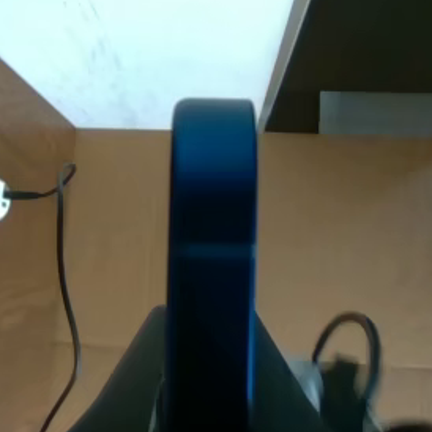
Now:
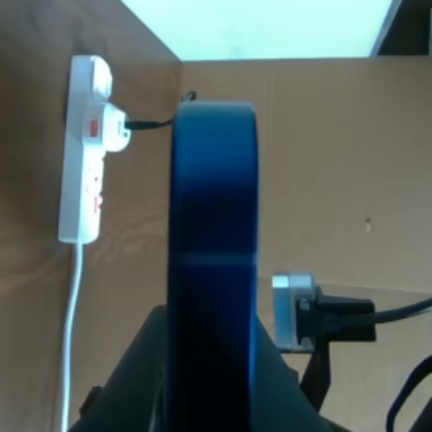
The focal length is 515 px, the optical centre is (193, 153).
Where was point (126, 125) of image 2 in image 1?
[5, 195]
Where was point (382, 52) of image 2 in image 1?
[268, 129]
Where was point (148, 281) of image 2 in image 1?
[27, 355]
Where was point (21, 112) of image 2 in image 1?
out of view
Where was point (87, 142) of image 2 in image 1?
out of view
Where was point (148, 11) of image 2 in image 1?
[41, 81]
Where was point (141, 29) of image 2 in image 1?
[33, 97]
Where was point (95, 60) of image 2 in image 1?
out of view
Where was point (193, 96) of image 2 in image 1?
[86, 164]
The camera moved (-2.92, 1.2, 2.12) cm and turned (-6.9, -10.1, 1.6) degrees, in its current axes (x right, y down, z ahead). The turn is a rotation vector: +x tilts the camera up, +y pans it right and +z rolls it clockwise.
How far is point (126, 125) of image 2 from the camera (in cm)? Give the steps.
Match in image 1: (5, 195)
Lens distortion: small
With the camera's turn undone = (5, 195) rotated by (6.9, 10.1, -1.6) degrees = (103, 136)
Disparity in x = 103 - 126 = -23 px
Pixels from centre = 103 - 193 = -90 px
Depth = (focal length * move right - pixels from centre * move ahead) / disparity = (515 * (-2.92) - (-90) * 2.12) / (-23) = (-1503.8 - (-190.8)) / (-23) = -1313 / (-23) = 57.1 cm
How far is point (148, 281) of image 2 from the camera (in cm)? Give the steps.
Match in image 1: (27, 355)
Lens distortion: small
With the camera's turn undone = (27, 355) rotated by (6.9, 10.1, -1.6) degrees = (132, 283)
Disparity in x = 132 - 148 = -16 px
Pixels from centre = 132 - 193 = -61 px
Depth = (focal length * move right - pixels from centre * move ahead) / disparity = (515 * (-2.92) - (-61) * 2.12) / (-16) = (-1503.8 - (-129.32)) / (-16) = -1374.48 / (-16) = 85.9 cm
